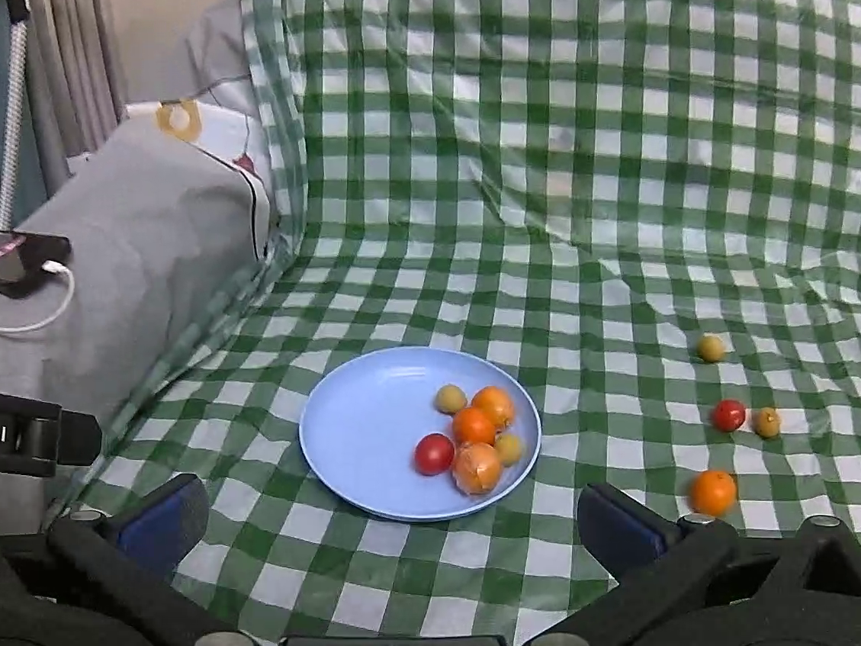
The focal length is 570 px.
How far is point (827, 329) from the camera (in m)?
0.533
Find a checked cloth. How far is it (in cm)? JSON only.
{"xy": [628, 179], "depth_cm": 65.6}
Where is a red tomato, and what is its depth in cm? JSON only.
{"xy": [433, 453], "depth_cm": 43.9}
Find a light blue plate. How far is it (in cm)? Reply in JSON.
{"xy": [367, 425], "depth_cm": 48.8}
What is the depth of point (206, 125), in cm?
70.3
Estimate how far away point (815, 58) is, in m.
0.507
